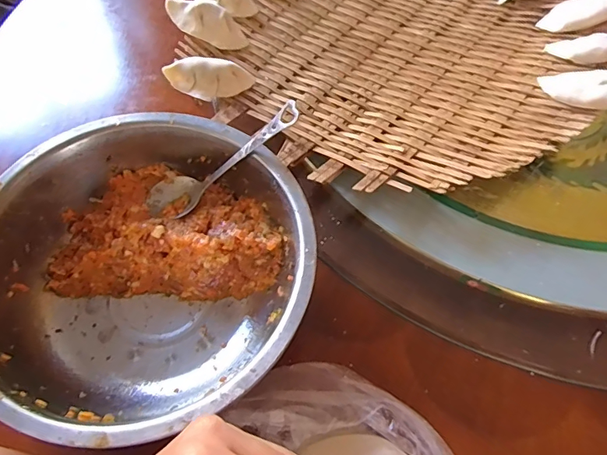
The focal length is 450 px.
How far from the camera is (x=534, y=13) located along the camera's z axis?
47.8cm

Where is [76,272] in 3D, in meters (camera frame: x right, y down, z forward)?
(-0.180, 0.035, 0.341)

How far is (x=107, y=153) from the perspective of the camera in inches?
13.78

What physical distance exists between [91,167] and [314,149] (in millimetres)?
182

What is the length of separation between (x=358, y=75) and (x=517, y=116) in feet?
0.473

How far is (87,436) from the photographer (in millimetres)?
228

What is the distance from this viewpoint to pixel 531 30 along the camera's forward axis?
46.3cm

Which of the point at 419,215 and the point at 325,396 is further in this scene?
the point at 419,215

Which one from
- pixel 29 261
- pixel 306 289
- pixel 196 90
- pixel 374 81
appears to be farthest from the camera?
pixel 374 81

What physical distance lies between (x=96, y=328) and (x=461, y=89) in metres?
0.376

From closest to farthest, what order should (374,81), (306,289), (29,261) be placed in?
(306,289) < (29,261) < (374,81)

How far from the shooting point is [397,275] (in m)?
0.368

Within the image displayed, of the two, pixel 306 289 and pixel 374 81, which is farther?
pixel 374 81

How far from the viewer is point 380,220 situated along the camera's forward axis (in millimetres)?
365

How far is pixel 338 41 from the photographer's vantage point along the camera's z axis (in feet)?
1.495

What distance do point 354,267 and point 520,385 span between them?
0.148m

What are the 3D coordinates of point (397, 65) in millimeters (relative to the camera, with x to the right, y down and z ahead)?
(90, -158, 439)

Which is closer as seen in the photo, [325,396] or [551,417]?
[325,396]

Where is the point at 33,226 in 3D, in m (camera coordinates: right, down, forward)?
(-0.210, -0.001, 0.333)

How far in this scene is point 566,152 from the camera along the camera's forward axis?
16.13 inches

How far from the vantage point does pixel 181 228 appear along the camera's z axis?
1.135ft

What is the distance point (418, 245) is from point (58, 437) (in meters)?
0.272

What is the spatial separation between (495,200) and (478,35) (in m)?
0.200
